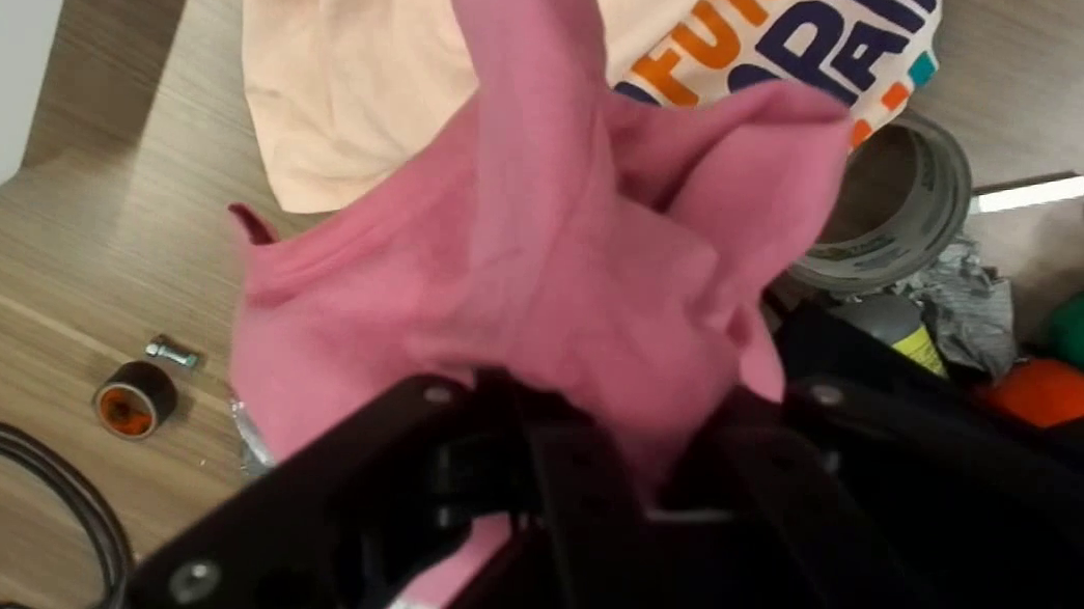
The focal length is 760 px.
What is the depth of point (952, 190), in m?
0.347
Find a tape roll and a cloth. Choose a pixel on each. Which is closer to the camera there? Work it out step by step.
Tape roll: at (857, 265), depth ≈ 38.3 cm
Cloth: at (566, 249), depth ≈ 12.7 cm
Comparison: 12.7 < 38.3
Answer: cloth
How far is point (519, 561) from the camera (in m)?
0.088
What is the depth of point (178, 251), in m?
0.500
